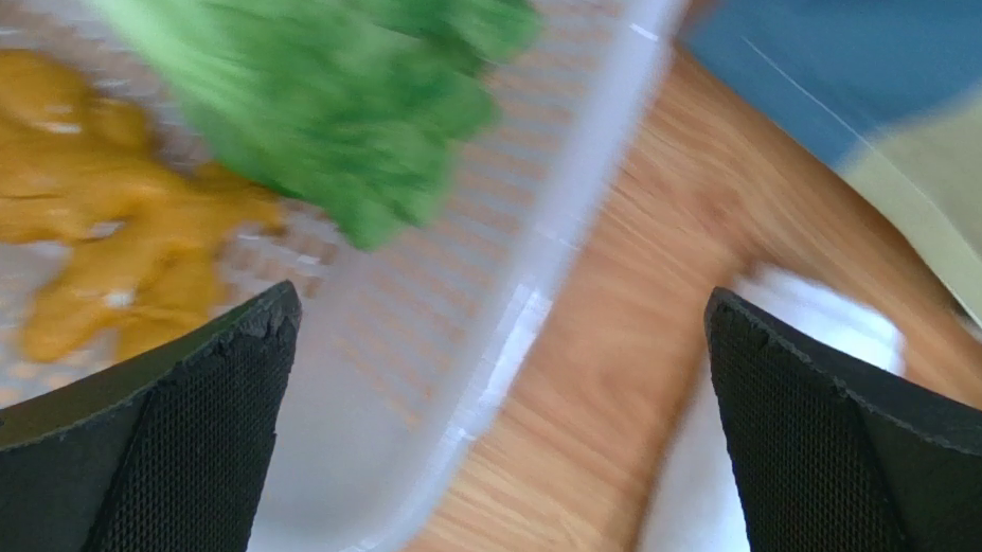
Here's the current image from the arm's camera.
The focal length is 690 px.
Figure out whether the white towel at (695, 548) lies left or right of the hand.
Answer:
right
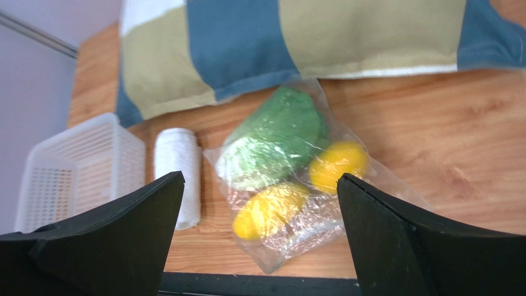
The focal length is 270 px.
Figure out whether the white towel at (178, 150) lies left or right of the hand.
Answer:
left
